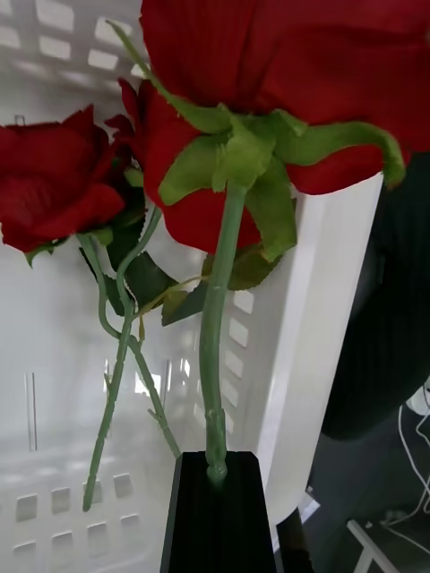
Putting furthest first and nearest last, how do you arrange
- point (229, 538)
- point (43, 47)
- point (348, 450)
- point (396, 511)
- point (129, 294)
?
1. point (396, 511)
2. point (348, 450)
3. point (129, 294)
4. point (43, 47)
5. point (229, 538)

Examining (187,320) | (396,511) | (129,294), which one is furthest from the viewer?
(396,511)

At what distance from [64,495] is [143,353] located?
135 mm

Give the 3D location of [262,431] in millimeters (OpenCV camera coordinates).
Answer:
(34, 95, 231)

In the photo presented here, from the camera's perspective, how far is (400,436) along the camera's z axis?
1.947 m

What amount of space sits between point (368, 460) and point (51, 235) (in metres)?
2.223

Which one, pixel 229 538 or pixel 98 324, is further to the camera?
pixel 98 324

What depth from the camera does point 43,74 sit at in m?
0.201

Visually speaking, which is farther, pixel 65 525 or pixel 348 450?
pixel 348 450

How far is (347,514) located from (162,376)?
89.58 inches

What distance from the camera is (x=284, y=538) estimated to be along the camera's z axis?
0.556 meters

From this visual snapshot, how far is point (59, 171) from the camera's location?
0.597 feet

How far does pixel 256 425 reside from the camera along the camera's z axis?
23.5cm

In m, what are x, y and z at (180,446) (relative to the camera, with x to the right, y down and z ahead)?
(-0.028, 0.147, 0.325)

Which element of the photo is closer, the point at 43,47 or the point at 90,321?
the point at 43,47

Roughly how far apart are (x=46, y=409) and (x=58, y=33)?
25.1 cm

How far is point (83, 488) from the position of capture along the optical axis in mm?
294

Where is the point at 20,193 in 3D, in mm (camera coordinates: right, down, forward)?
(-95, -47, 175)

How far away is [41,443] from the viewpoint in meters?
0.284

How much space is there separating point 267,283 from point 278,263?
16mm

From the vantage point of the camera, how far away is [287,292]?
20.1 cm

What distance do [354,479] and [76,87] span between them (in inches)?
89.38

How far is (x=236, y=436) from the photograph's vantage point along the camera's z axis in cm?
26.1
